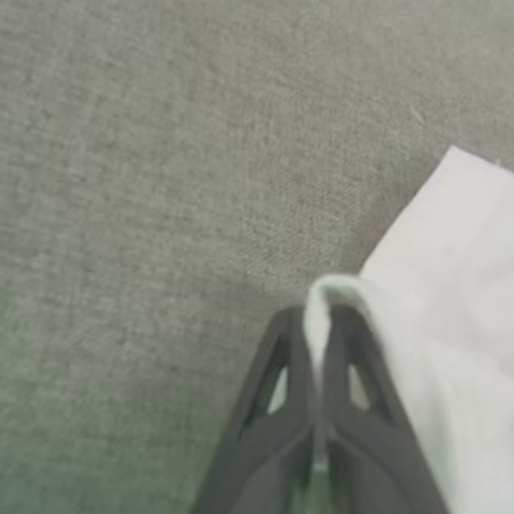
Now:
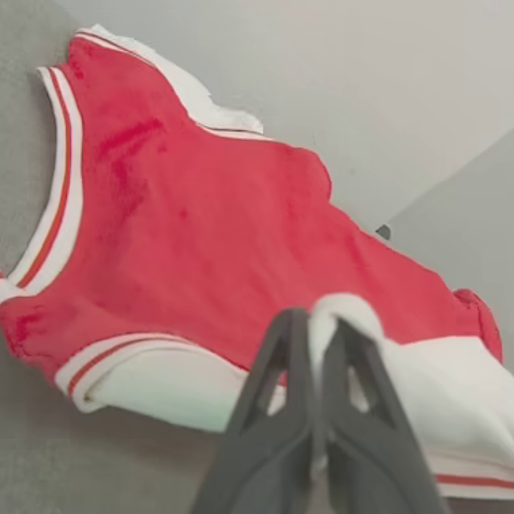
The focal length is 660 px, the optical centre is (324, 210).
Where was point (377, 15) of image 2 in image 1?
out of view
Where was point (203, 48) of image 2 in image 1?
out of view
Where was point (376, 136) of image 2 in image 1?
out of view
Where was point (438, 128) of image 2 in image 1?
out of view
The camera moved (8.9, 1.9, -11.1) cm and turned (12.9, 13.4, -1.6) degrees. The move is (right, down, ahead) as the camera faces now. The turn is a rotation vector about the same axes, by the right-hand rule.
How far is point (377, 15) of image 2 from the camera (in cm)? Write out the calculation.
Same point in image 1: out of view, so can't triangulate
Depth by eye ≈ 66.4 cm
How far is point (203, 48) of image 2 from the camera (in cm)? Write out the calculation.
Same point in image 1: out of view, so can't triangulate
Depth by eye ≈ 66.1 cm
